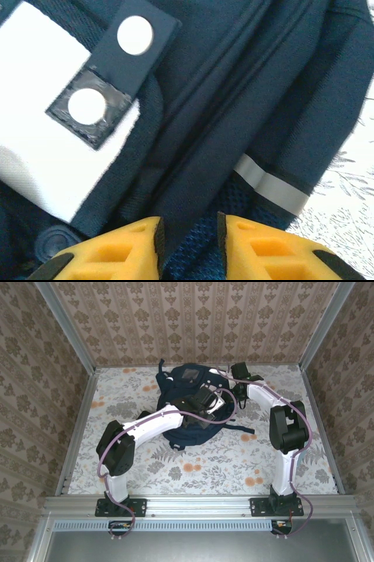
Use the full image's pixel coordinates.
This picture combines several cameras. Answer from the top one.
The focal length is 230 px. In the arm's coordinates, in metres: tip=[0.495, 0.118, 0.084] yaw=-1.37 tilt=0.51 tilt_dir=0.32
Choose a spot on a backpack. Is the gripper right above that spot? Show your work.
Backpack: at (234, 87)
Spot straight below the gripper: (192, 219)
Error right in the image ≈ 0.021 m
Error up in the image ≈ 0.061 m
Image right, in the arm's axes = (cos(yaw), sin(yaw)) = (cos(-1.37), sin(-1.37)) = (0.199, -0.980)
Image up, in the arm's axes = (-sin(yaw), cos(yaw)) = (0.980, 0.199)
Move = error right · image right + error up · image up = 0.021 · (0.199, -0.980) + 0.061 · (0.980, 0.199) = (0.064, -0.008) m
New position = tip + move = (0.495, 0.118) + (0.064, -0.008) = (0.559, 0.110) m
Length of the move = √(0.064² + (-0.008)²) = 0.064 m
Lined up (within 0.02 m)? 0.064 ≥ 0.02, so no
